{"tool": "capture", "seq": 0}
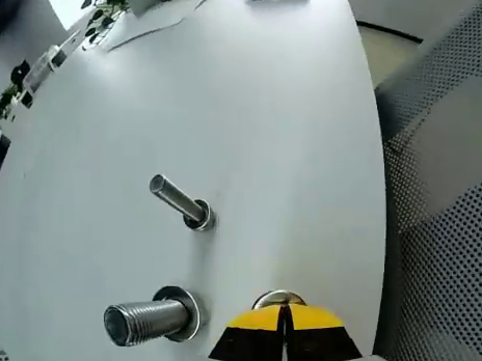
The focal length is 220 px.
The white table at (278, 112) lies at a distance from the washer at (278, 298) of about 14.1 cm.
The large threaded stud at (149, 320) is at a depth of 7.8 cm.
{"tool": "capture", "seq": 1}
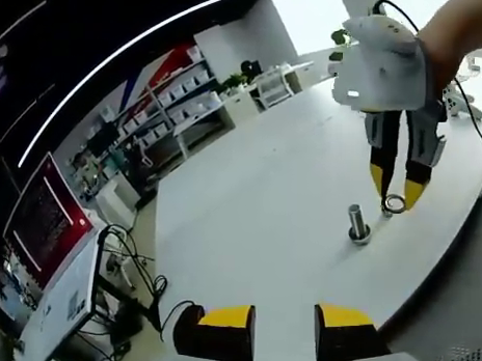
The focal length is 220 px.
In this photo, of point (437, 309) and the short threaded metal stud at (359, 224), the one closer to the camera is point (437, 309).
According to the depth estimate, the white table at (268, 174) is 61.4 cm from the camera.
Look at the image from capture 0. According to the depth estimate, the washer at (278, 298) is 11.4 cm from the camera.
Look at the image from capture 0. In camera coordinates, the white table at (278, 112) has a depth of 17.6 cm.
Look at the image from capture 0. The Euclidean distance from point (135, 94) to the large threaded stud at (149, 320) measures 25.7 cm.
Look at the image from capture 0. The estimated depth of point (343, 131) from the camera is 15.6 cm.
